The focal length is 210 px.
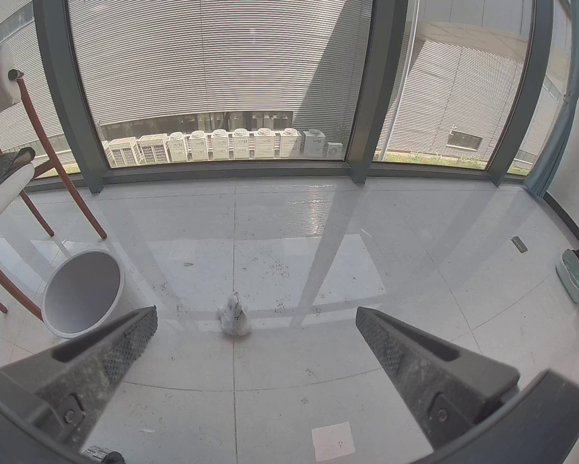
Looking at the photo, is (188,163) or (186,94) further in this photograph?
(188,163)

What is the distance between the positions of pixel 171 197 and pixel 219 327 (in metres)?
0.64

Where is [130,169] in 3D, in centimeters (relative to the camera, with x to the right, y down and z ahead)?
(-87.2, -33.2, 92.2)

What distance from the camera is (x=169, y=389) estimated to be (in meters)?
0.42

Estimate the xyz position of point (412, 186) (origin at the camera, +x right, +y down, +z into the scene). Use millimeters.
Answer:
(753, -258, 1187)

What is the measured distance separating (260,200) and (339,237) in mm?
379

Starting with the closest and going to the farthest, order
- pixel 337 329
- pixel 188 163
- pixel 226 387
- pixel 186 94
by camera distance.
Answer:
1. pixel 226 387
2. pixel 337 329
3. pixel 186 94
4. pixel 188 163

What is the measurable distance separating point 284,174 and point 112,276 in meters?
0.89

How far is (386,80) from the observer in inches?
29.60

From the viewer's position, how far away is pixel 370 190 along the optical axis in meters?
1.09

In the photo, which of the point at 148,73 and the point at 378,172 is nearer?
the point at 148,73

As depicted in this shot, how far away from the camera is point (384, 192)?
1095 millimetres

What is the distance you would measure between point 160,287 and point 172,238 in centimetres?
21.1

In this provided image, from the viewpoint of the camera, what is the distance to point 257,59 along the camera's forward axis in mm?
736

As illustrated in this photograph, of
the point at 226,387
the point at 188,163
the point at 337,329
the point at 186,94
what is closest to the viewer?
the point at 226,387

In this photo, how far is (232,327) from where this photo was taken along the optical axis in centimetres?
53.4

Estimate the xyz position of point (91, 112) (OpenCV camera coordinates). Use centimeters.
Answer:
(-99.4, -58.9, 67.3)

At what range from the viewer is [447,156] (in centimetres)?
129.7

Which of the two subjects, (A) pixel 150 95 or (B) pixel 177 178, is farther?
(B) pixel 177 178

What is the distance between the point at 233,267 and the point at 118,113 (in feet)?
3.14

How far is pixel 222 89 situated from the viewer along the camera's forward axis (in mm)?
798

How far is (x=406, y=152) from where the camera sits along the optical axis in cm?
121.1

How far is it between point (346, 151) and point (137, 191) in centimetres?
116.5
